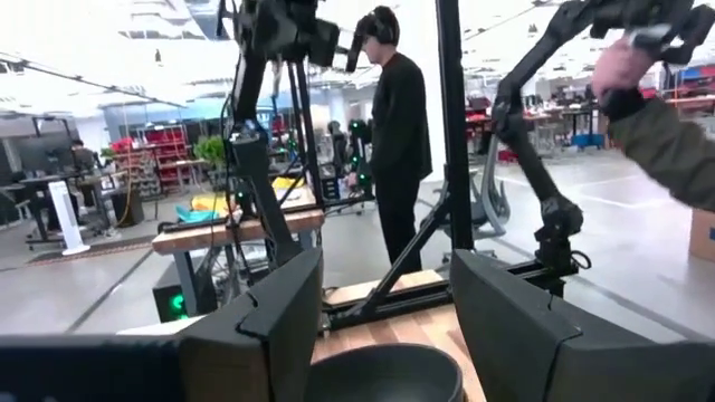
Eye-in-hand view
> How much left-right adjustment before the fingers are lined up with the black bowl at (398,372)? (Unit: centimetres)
right: 2.2
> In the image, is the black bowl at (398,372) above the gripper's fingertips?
no
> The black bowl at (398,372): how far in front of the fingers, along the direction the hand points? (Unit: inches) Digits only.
5.5
